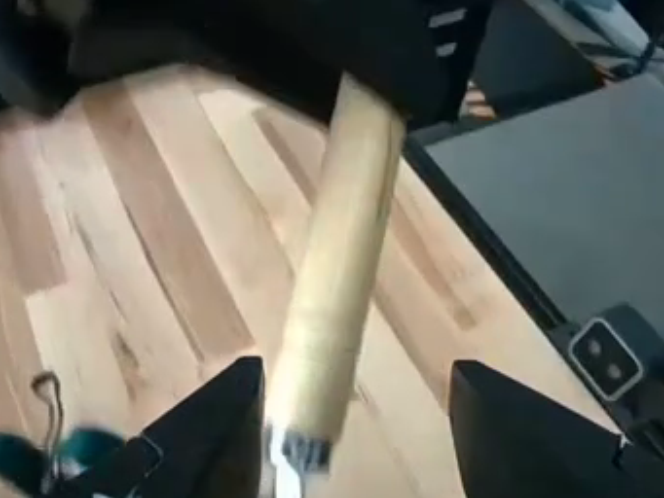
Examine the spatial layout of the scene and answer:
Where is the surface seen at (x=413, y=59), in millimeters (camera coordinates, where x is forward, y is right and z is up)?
(139, 17, 40)

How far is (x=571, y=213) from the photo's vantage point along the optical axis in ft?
5.623

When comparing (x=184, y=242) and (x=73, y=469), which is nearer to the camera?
(x=73, y=469)

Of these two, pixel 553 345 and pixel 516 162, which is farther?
pixel 516 162

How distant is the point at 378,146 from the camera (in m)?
0.138

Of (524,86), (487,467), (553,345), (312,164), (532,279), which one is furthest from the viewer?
(524,86)

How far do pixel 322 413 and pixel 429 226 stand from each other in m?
0.385

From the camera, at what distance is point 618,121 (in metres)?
1.977

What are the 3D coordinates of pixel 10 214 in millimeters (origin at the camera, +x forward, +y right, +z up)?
(473, -247, 26)

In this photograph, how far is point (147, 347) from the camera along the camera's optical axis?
0.412 meters

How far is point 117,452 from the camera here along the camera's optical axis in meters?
0.069

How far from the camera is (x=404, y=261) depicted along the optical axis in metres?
0.473

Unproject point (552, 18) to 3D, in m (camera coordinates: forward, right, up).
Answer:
(2.316, 0.775, 0.813)

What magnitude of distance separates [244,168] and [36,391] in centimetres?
23.7

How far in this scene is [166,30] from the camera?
14.3cm

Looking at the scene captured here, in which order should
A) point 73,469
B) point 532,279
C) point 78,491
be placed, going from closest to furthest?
point 78,491
point 73,469
point 532,279

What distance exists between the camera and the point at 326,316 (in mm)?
127

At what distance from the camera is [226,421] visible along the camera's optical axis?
0.255 ft

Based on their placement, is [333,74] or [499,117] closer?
[333,74]

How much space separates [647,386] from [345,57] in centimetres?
33.4

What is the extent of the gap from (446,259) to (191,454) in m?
0.421

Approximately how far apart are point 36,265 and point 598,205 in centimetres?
160.3

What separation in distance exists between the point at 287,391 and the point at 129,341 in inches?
12.54
